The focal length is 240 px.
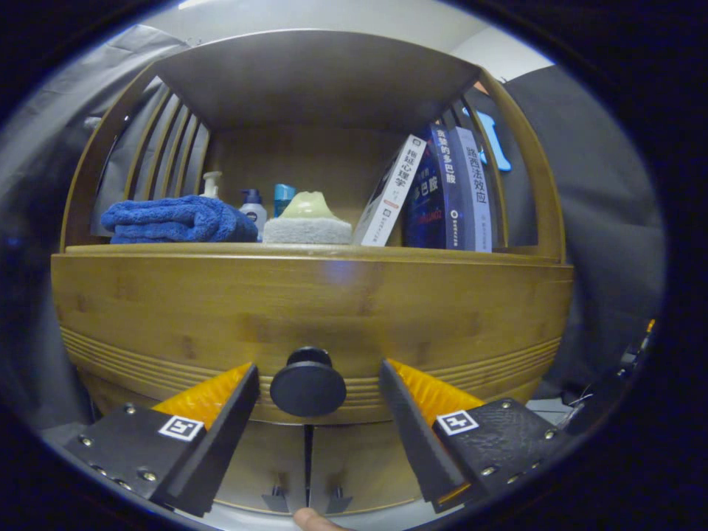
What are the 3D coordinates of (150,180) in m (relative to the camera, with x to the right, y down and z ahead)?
(-0.307, -0.161, 0.254)

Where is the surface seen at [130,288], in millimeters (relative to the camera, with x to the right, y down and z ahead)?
(-158, 17, 116)

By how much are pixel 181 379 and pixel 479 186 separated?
0.44 m

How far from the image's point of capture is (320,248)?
142mm

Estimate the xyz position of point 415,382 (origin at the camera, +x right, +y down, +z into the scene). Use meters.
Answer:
(0.037, 0.073, 0.117)

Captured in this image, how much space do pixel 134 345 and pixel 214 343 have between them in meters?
0.08

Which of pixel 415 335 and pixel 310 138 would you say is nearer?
pixel 415 335

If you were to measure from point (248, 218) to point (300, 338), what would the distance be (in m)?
0.21

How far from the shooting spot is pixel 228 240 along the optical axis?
0.699 ft

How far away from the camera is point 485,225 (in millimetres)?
319

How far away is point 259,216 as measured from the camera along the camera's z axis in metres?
0.42

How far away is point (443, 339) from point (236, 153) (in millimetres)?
593

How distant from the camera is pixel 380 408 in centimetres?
15.0

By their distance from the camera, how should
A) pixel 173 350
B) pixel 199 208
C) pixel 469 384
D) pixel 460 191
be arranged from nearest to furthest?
1. pixel 173 350
2. pixel 469 384
3. pixel 199 208
4. pixel 460 191

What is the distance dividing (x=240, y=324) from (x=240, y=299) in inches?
0.73

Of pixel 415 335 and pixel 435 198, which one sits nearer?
pixel 415 335

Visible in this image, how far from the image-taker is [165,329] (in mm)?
123

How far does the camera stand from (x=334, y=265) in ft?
0.46

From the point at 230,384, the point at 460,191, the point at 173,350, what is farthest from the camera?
the point at 460,191

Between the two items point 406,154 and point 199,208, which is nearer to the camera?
point 199,208

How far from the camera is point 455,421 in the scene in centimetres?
6.8

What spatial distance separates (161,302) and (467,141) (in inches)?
18.11

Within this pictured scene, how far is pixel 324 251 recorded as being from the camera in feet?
0.46
